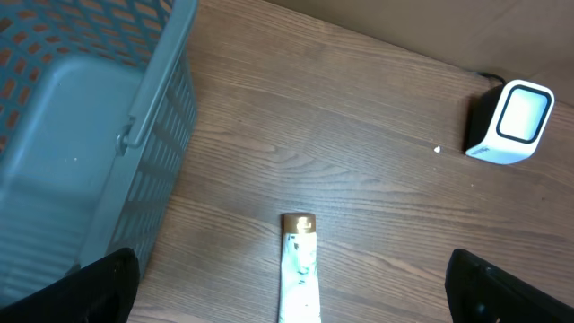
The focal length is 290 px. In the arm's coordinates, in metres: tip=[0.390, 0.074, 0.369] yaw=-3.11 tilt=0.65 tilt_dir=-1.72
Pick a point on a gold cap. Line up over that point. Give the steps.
Gold cap: at (298, 222)
Spot straight below the gripper: (254, 225)
Gap right in the image ≈ 0.063 m
Gap up in the image ≈ 0.006 m
Image right, in the arm's axes = (cos(yaw), sin(yaw)) = (cos(-3.11), sin(-3.11)) = (-1.000, -0.032)
Image up, in the arm's axes = (-sin(yaw), cos(yaw)) = (0.032, -1.000)
Move = gap right × image right + gap up × image up = 0.063 × (-1.000, -0.032) + 0.006 × (0.032, -1.000) = (-0.063, -0.008) m
Goal = tip + move = (0.390, 0.074) + (-0.063, -0.008) = (0.327, 0.066) m
Distance to move = √((-0.063)² + (-0.008)²) = 0.064 m
Already lined up (within 0.02 m)? 0.064 ≥ 0.02, so no
